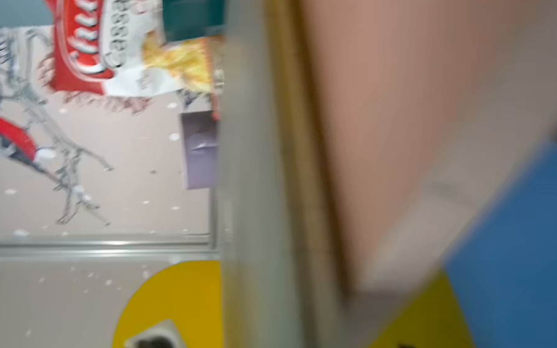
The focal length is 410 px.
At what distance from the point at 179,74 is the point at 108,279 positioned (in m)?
0.617

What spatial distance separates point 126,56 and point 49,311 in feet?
2.159

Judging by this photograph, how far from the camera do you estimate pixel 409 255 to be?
0.085m

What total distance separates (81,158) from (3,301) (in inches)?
15.13

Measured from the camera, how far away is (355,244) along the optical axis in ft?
0.306

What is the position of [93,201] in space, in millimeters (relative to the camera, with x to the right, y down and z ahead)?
(-360, 52, 761)

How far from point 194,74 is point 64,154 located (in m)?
0.389

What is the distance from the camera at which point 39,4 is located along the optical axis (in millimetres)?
441

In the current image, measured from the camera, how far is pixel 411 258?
0.280 ft

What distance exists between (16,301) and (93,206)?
26.5 cm

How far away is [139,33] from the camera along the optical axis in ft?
1.185

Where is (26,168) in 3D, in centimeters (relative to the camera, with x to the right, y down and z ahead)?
(-44.1, -0.6, 65.5)

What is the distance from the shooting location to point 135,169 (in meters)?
0.708

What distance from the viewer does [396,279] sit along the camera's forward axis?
0.091 m

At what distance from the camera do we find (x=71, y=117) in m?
0.586

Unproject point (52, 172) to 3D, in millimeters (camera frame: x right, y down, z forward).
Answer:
(-403, 0, 678)

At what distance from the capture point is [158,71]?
0.380 meters
